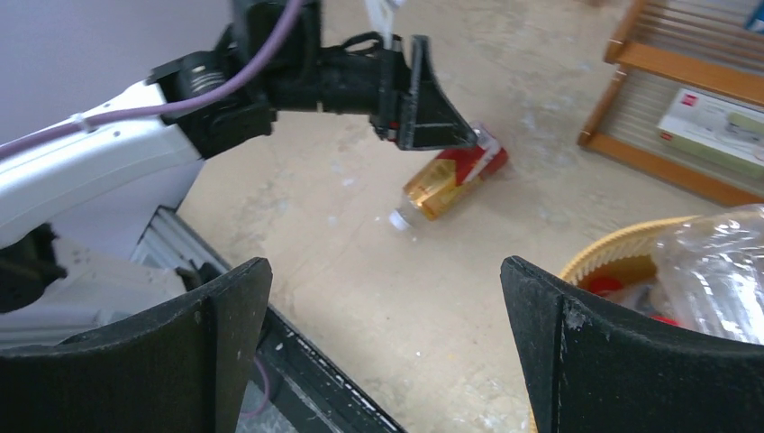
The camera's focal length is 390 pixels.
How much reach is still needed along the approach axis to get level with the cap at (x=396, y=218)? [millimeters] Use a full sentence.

Ignoring sideways offset, the cap at (x=396, y=218) is ahead of the fingertips along the approach axis by 273 millimeters.

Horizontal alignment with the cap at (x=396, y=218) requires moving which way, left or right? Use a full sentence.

To reach the cap at (x=396, y=218), the hand has to go right.

